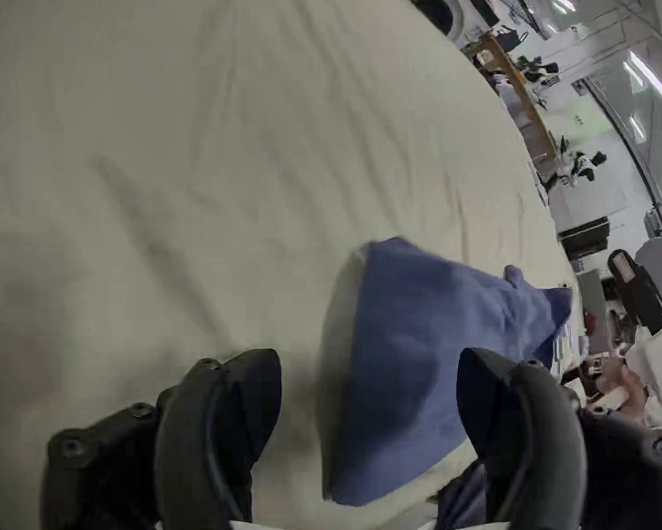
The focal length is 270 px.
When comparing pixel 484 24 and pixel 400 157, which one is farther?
pixel 484 24

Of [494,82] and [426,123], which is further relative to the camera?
[494,82]

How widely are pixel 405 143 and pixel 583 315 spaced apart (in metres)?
3.851

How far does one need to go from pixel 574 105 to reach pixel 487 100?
219.08 inches

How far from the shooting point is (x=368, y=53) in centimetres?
23.3

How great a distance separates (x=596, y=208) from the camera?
3.024 m

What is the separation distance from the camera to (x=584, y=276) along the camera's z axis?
2.518 meters

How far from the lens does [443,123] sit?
1.016 feet

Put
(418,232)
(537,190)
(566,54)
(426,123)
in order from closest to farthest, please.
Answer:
(418,232)
(426,123)
(537,190)
(566,54)

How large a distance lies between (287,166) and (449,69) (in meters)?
0.569

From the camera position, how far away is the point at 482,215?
31.4 cm

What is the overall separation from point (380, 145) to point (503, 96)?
16.877 feet

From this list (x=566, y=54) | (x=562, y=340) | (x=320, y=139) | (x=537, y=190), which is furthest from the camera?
(x=566, y=54)

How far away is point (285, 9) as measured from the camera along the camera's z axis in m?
0.166

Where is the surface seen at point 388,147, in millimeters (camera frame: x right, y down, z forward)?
(49, -101, 210)

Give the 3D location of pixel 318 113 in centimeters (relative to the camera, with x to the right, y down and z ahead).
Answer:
(-1.1, -10.5, 16.6)

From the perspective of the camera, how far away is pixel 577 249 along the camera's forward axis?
192.00 inches

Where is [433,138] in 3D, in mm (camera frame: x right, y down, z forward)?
(117, -146, 272)

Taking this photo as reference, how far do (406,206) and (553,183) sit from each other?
476.1 centimetres

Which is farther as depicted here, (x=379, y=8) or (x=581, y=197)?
(x=581, y=197)

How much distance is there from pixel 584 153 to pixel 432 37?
179.44 inches

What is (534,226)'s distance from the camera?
546 mm

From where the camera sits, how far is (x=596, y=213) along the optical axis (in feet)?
10.015
